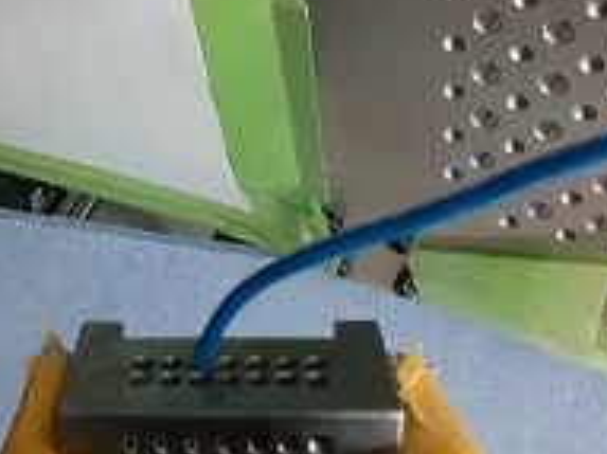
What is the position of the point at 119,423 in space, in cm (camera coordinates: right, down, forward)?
(-2.2, 2.4, 11.3)

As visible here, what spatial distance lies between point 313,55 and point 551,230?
108 mm

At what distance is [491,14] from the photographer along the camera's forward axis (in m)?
0.30

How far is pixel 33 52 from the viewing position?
40.1 cm

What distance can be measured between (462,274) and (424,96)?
0.299ft

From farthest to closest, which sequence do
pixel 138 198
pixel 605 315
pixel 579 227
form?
pixel 138 198 → pixel 605 315 → pixel 579 227

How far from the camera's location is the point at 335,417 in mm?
115

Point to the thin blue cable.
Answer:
[551,160]

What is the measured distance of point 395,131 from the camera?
35.0 centimetres

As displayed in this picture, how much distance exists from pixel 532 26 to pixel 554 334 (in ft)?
0.45

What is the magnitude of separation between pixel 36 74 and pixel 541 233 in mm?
222

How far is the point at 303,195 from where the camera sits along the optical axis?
404 mm

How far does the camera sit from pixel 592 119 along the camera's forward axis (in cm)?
31.1

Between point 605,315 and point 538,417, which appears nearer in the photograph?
point 605,315

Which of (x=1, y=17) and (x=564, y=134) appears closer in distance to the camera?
(x=564, y=134)

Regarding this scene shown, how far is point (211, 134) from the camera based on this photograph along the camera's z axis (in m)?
0.40

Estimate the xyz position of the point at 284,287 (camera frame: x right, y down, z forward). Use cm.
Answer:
(-0.9, 2.9, 45.2)

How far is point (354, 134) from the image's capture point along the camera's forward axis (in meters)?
0.36
